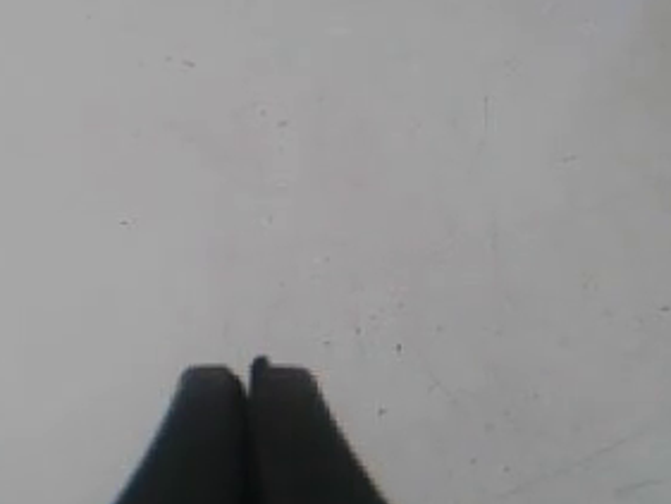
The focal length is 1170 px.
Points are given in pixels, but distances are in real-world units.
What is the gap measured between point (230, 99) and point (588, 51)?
124mm

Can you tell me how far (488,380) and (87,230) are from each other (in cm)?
11.1

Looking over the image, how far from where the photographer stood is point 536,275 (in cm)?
32.2

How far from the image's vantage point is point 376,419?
0.28 metres

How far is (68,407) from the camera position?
273mm

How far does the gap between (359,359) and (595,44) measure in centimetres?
16.5

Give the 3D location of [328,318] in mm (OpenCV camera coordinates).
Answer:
(-2, 17, 302)

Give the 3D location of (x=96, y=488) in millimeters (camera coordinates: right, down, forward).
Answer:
(-52, 52, 260)

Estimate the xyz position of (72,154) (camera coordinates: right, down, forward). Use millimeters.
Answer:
(-75, -28, 331)

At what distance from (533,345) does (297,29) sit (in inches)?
5.53

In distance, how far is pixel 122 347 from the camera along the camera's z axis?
0.941 ft

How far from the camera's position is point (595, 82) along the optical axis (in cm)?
38.6

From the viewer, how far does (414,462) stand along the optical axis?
27.6cm

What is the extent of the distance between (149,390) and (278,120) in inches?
4.18

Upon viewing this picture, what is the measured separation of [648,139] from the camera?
369 millimetres

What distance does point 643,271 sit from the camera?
0.33 meters

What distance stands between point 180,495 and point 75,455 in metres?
0.18

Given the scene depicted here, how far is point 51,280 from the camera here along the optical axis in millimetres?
298
